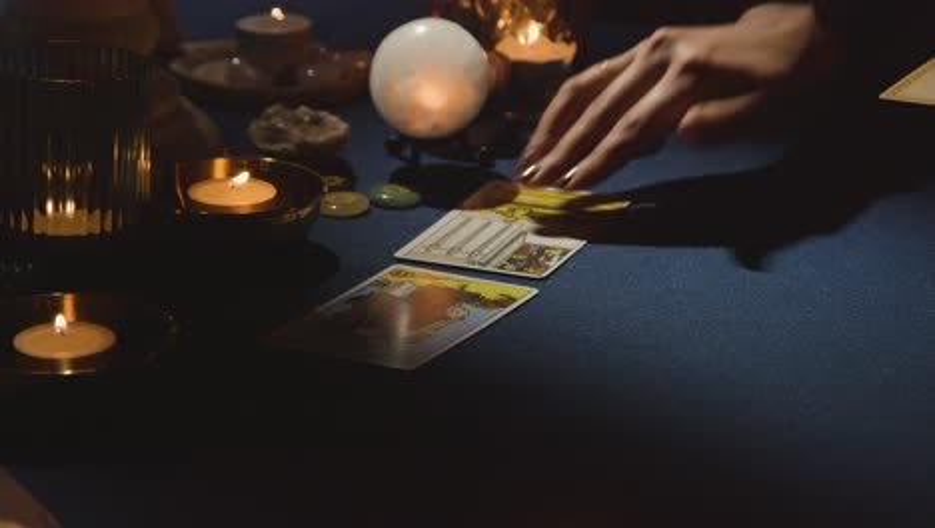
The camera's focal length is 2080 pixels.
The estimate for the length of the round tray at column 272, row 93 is 11.1 cm.
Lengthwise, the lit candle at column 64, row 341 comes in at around 3.8 cm.
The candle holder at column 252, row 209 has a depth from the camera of 92.8 cm.
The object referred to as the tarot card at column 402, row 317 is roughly 11.5 cm long.
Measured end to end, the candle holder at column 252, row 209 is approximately 6.6 cm.
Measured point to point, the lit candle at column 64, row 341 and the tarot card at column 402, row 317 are 16.1 cm apart.
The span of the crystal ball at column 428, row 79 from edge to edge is 6.1 cm.
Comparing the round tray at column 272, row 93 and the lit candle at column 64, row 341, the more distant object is the round tray.
